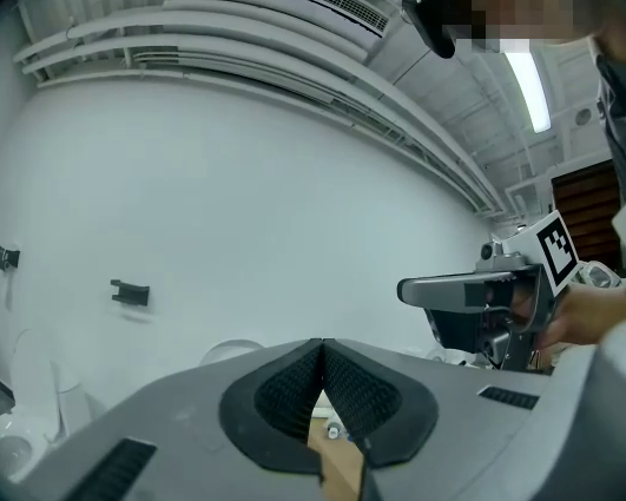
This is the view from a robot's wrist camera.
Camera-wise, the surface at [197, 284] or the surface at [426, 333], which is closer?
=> The surface at [197, 284]
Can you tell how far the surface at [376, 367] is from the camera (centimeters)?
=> 7.1 cm
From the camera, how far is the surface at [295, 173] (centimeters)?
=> 105.8 cm
